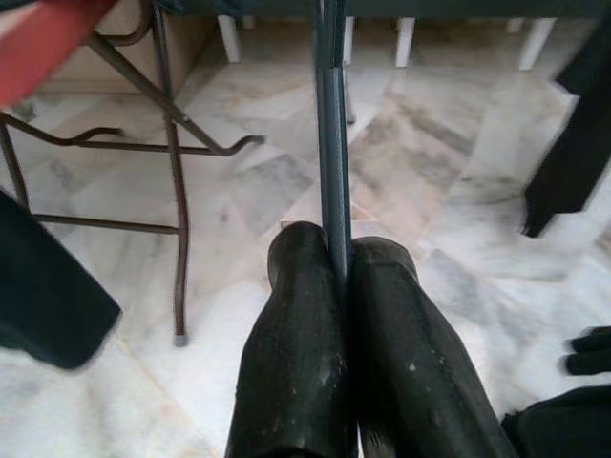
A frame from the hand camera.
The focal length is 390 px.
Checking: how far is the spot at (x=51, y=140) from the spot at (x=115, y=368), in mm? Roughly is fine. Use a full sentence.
The vector from the spot at (x=51, y=140) to the spot at (x=115, y=368) has a length of 537 millimetres.
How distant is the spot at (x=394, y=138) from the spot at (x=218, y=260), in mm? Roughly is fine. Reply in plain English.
Straight-line distance, the spot at (x=218, y=260) to the spot at (x=394, y=138): 591 millimetres.
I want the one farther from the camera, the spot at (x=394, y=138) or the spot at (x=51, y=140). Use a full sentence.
In this photo, of the spot at (x=394, y=138) and the spot at (x=51, y=140), the more distant one is the spot at (x=394, y=138).
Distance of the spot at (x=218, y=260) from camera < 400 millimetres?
no
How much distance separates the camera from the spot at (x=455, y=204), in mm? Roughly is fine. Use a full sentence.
The distance from the camera to the spot at (x=455, y=204) is 935 millimetres.
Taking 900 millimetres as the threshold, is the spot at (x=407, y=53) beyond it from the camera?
yes
